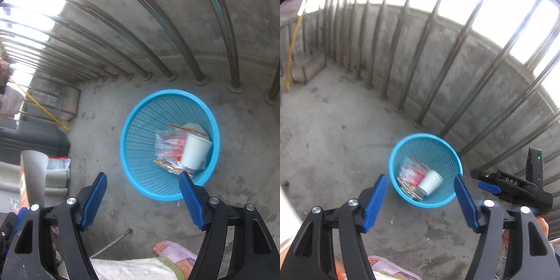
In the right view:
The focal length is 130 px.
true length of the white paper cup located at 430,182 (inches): 4.1
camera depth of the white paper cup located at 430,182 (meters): 0.493
